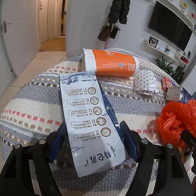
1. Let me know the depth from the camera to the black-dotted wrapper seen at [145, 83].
approximately 18.9 centimetres
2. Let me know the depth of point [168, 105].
approximately 13.1 centimetres
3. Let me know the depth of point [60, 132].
approximately 8.7 centimetres
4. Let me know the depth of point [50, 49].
approximately 185.2 centimetres
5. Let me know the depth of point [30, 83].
approximately 16.0 centimetres
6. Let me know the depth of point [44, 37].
approximately 214.0 centimetres
